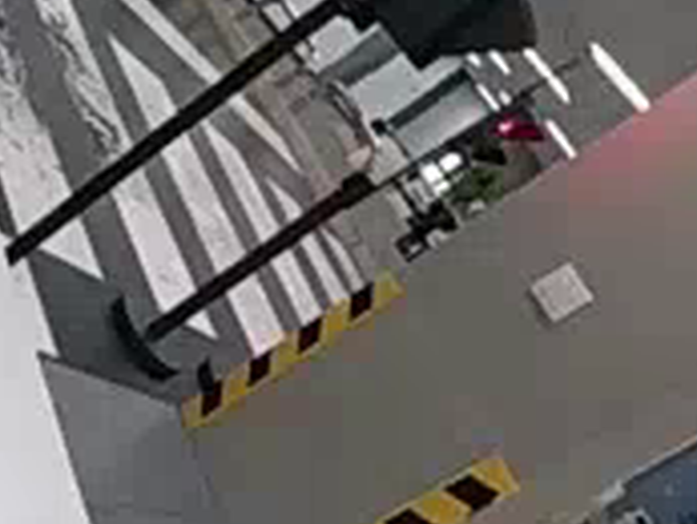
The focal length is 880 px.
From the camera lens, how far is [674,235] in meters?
2.329

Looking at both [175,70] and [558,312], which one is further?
[175,70]

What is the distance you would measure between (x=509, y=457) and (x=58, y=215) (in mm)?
1309

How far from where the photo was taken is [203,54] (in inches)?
282.02

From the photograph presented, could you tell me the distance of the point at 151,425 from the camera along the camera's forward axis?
2.521 metres

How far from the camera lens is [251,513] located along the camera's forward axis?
2.509 meters

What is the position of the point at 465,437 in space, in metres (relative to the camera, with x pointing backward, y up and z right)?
(-2.351, -0.468, 0.304)

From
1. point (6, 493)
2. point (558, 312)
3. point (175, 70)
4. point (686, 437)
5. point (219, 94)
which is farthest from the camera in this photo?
point (175, 70)

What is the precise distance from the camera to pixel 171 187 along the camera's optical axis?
165.96 inches

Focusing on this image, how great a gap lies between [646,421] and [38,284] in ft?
5.599

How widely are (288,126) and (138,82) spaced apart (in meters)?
3.998

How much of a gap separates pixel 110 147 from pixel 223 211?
3.755ft

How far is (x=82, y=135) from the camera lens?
349.6cm

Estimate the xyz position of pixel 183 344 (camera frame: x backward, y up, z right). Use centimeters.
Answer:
(-313.1, -30.0, -60.4)

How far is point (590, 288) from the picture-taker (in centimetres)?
236.5

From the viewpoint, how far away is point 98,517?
6.563 feet

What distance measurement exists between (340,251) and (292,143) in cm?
168.6

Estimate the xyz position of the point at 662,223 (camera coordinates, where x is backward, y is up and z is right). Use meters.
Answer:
(-2.354, 0.098, 0.810)

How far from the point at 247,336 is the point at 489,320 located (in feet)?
5.675

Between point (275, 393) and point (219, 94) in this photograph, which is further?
point (275, 393)

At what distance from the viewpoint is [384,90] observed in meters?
11.910

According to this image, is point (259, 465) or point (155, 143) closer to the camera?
point (155, 143)

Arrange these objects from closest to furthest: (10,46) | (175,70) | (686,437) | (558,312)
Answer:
(558,312) → (686,437) → (10,46) → (175,70)
